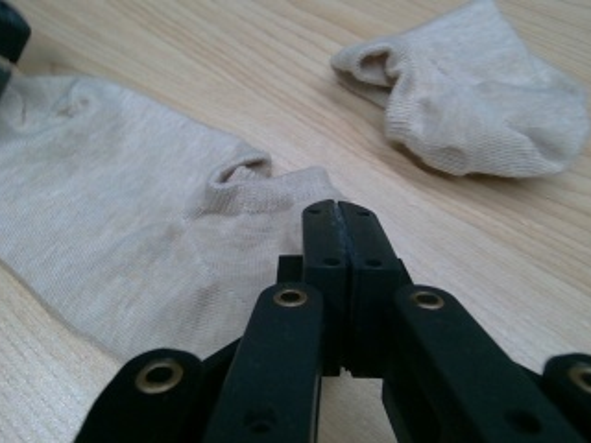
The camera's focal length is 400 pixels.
Tell me the distance from the camera to the crumpled sock at (473, 102).
14.3 centimetres
Tell me the distance from the camera to the flat beige sock at (122, 250).
12.5 centimetres
Tell me the distance from the camera to the point at (41, 373).
11.3 centimetres
Tell me the distance from the camera to the point at (416, 386).
6.5 centimetres
Tell me the distance from the camera to the point at (396, 294).
7.2 centimetres
